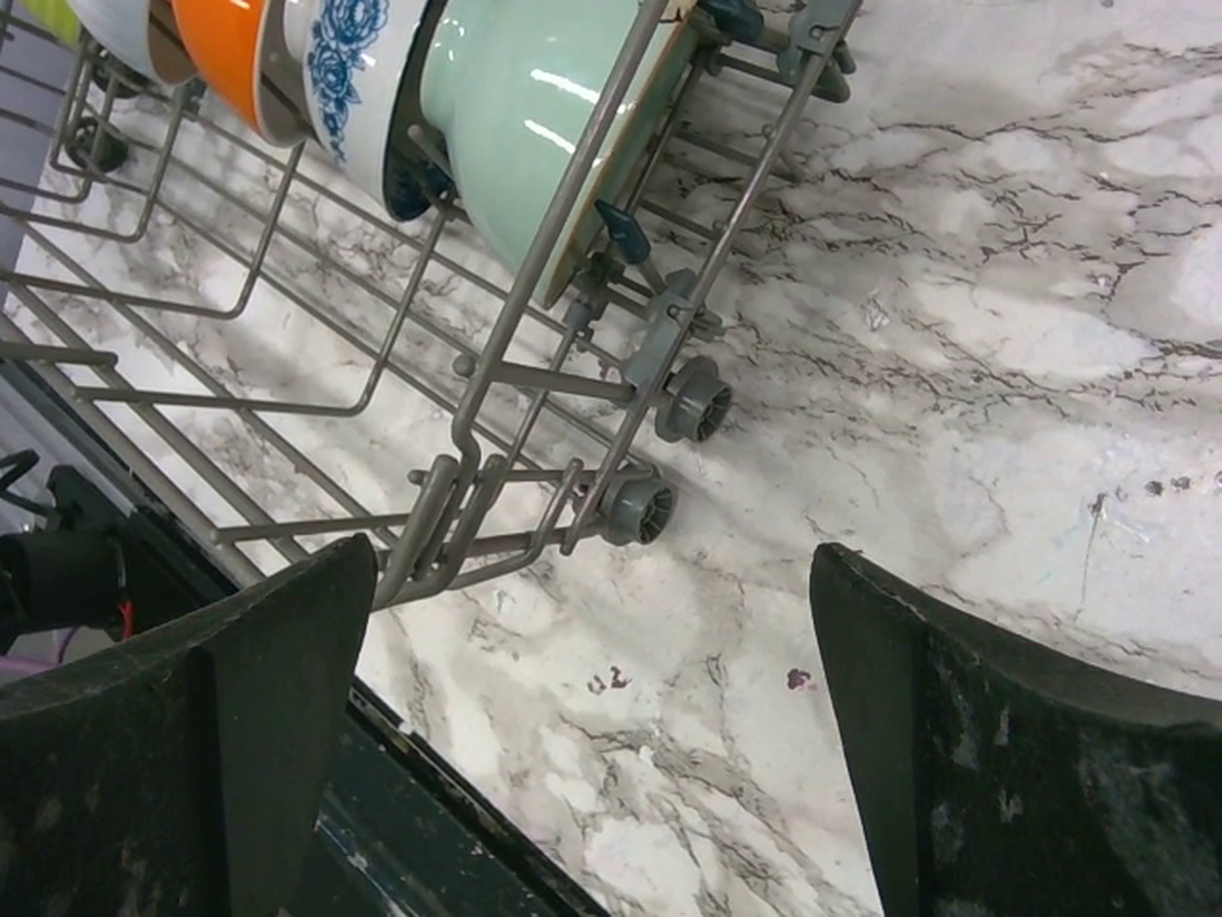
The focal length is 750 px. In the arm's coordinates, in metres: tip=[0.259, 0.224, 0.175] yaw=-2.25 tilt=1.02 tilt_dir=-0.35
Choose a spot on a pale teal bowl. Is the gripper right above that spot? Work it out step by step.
Pale teal bowl: pixel (516, 67)
Where the gripper would land: (798, 537)
Gap right in the image ≈ -0.036 m
Gap up in the image ≈ 0.127 m
Image right, in the arm's axes = (cos(yaw), sin(yaw)) = (cos(-2.25), sin(-2.25)) = (-0.628, -0.778)
Image up, in the arm's axes = (-sin(yaw), cos(yaw)) = (0.778, -0.628)
Move = gap right × image right + gap up × image up = -0.036 × (-0.628, -0.778) + 0.127 × (0.778, -0.628) = (0.121, -0.052) m
Target = tip + move = (0.259, 0.224) + (0.121, -0.052) = (0.380, 0.172) m
Length of the move = √(0.121² + (-0.052)²) = 0.132 m
Lined up (within 0.02 m)? 0.132 ≥ 0.02, so no
